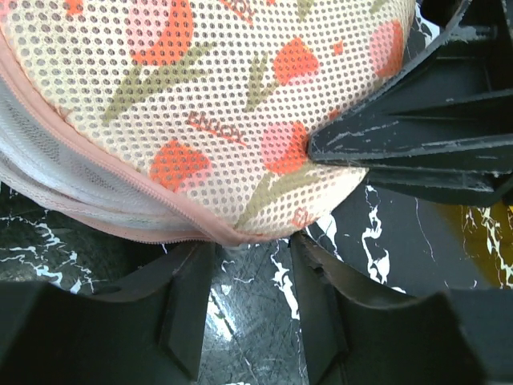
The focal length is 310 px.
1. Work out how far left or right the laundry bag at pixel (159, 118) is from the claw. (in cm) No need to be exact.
3cm left.
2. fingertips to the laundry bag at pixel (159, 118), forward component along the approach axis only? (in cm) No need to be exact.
Around 1cm.
